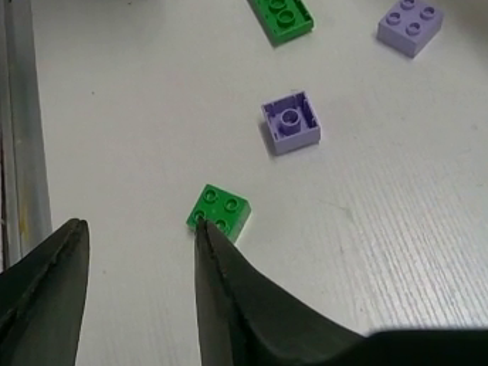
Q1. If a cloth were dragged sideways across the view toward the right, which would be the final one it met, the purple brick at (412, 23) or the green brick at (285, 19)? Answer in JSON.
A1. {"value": "the purple brick"}

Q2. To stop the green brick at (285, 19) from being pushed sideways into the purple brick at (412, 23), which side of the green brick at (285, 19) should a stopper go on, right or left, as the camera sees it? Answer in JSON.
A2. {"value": "right"}

